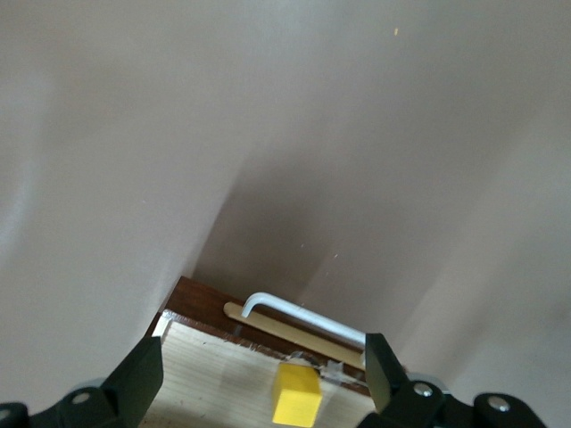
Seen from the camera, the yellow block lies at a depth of 39.3 centimetres.
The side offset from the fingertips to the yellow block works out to 2.3 centimetres to the right.
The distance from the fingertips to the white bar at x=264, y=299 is 22.1 centimetres.
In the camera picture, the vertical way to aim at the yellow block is down.
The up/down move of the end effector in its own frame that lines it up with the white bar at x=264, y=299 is 5.8 centimetres down.
